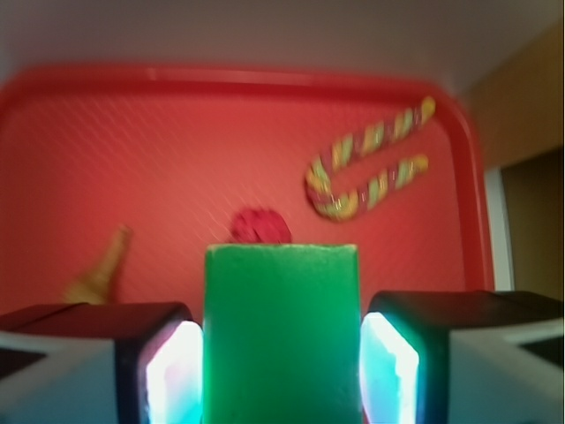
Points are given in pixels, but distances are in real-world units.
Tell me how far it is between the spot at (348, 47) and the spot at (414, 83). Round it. 8 centimetres
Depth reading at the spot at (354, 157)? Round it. 25 centimetres
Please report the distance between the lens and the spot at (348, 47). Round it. 23 centimetres
